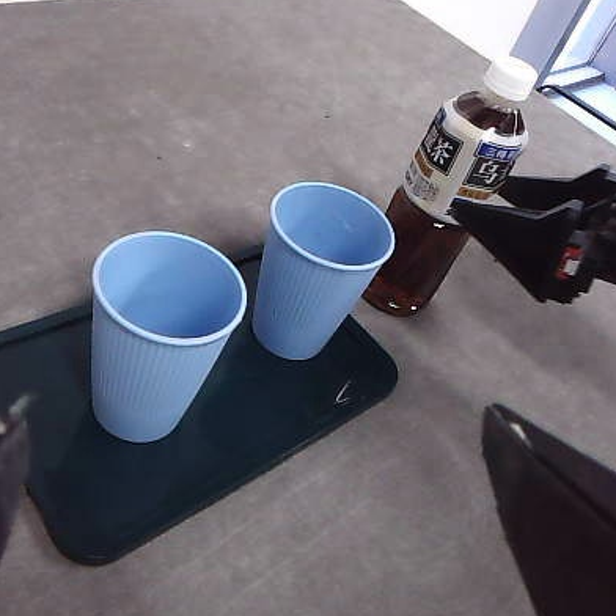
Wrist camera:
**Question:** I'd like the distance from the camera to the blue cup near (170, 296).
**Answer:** 43.0 cm

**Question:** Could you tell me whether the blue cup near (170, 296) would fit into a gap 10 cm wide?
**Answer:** yes

